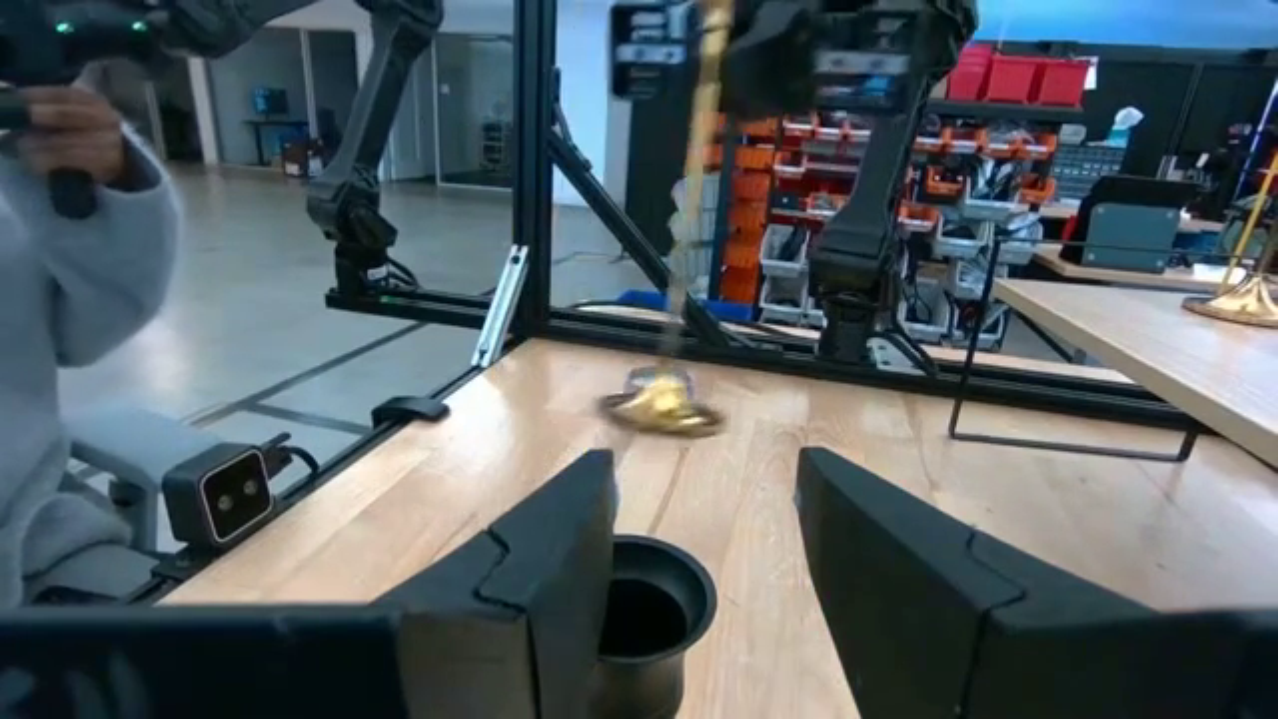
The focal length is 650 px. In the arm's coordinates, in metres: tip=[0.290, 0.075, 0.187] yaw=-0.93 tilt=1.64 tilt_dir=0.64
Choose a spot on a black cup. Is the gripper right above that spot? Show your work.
Black cup: at (659, 616)
Where the gripper would land: (693, 591)
Gap right in the image ≈ -0.006 m
Gap up in the image ≈ 0.003 m
Image right, in the arm's axes = (cos(yaw), sin(yaw)) = (cos(-0.93), sin(-0.93)) = (0.598, -0.802)
Image up, in the arm's axes = (-sin(yaw), cos(yaw)) = (0.802, 0.598)
Move = gap right * image right + gap up * image up = -0.006 * (0.598, -0.802) + 0.003 * (0.802, 0.598) = (-0.001, 0.007) m
Goal = tip + move = (0.290, 0.075) + (-0.001, 0.007) = (0.289, 0.082) m
Distance to move = sqrt((-0.001)^2 + 0.007^2) = 0.007 m
Lined up (within 0.02 m)? 0.007 < 0.02, so yes
